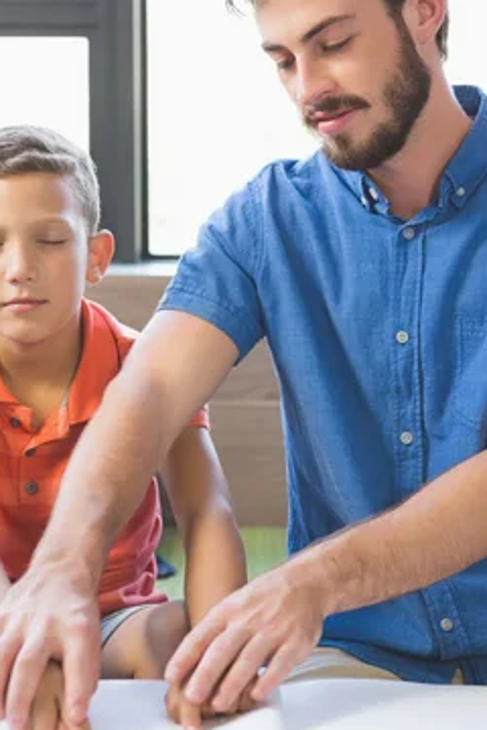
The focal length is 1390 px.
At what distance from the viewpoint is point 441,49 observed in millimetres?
1640

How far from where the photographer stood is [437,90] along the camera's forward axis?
1.59 meters

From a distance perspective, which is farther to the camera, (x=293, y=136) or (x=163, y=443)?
(x=293, y=136)

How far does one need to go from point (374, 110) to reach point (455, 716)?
0.72 m

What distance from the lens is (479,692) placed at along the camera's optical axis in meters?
1.11

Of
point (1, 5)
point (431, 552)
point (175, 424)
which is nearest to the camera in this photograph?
point (431, 552)

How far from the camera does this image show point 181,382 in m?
1.49

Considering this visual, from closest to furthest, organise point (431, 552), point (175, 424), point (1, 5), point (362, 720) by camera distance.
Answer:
point (362, 720) → point (431, 552) → point (175, 424) → point (1, 5)

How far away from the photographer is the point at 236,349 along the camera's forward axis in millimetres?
1570

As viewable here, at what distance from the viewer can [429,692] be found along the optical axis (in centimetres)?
110

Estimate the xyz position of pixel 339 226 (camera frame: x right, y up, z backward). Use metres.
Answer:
(0.11, 0.16, -1.58)

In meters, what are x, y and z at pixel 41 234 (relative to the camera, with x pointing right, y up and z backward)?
(-0.23, 0.15, -1.61)

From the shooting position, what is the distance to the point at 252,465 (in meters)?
2.71

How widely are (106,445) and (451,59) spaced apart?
6.38ft

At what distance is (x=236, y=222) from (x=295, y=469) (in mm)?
296

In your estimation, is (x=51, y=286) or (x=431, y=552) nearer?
(x=431, y=552)

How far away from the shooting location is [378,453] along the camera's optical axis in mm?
1521

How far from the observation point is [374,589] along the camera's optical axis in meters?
1.19

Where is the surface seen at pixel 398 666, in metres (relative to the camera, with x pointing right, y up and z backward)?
(0.16, -0.32, -1.48)

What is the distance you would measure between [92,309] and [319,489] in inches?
14.3

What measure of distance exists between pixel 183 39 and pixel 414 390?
5.76ft

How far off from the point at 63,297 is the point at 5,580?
39 centimetres

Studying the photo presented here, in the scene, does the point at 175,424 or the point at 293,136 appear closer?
the point at 175,424
